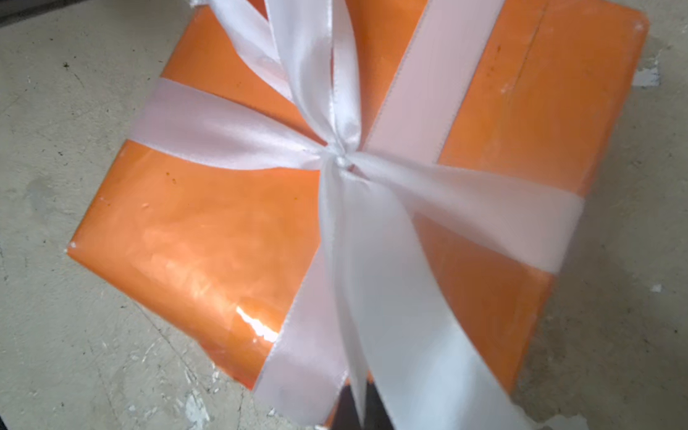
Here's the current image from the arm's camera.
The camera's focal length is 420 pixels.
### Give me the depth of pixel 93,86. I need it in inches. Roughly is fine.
It's 9 inches away.

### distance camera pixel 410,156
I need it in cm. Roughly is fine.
11 centimetres from the camera.

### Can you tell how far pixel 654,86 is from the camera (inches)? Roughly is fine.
Approximately 7 inches.

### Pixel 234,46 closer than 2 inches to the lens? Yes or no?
no

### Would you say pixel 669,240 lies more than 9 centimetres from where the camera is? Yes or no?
yes

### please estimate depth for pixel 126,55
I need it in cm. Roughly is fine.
Close to 23 centimetres.

